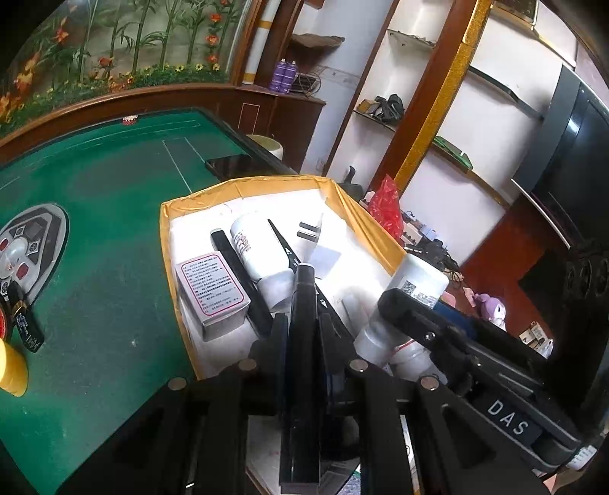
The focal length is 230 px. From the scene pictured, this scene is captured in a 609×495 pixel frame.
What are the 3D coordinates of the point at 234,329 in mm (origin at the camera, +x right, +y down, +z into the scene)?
(-47, 50, 155)

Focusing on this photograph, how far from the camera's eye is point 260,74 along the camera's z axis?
1.16 meters

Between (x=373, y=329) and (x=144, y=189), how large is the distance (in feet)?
0.98

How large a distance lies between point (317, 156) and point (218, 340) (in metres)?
1.64

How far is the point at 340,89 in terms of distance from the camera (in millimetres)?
1239

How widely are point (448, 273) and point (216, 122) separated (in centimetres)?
113.8

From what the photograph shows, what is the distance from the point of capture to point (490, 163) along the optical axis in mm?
778

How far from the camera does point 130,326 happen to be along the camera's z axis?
0.14 m

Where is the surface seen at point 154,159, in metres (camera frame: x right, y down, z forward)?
(-0.232, -0.155, 0.294)

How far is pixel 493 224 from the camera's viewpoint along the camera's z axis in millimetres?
869

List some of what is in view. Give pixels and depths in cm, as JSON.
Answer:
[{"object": "green table", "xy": [106, 213], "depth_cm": 19.8}, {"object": "slim black pen-like stick", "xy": [305, 289], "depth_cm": 14.4}, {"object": "yellow-rimmed box", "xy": [167, 243], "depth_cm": 15.1}]

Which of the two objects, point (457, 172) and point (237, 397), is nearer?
point (237, 397)

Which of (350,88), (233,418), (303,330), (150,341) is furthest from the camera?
(350,88)

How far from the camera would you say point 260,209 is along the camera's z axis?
0.734 feet

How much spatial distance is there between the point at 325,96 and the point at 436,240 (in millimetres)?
1178

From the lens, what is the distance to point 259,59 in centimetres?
109.7

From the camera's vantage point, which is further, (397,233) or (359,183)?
(359,183)

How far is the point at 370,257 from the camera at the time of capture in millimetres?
235
